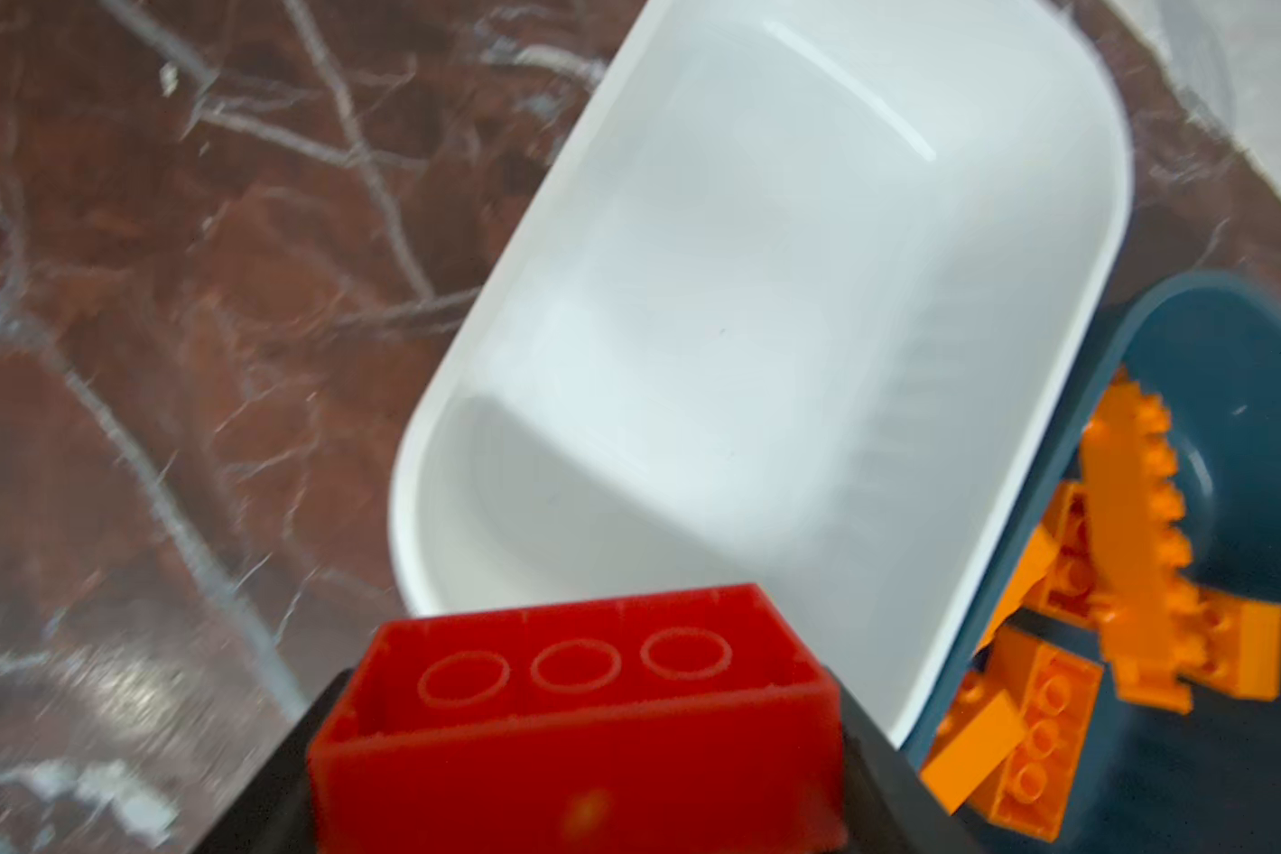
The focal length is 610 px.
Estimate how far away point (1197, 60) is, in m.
0.301
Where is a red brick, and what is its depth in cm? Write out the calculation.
Pixel: (578, 749)
Opposite edges: (310, 777), (840, 723)
Size in pixels = sqrt((840 - 310)^2 + (777 - 723)^2) = 533 px
Real size ≈ 6.1 cm
Distance from the camera = focal length * real size / size in pixels = 610 * 6.1 / 533 = 7.0 cm
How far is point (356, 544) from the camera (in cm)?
20.7
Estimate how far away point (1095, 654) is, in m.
0.266
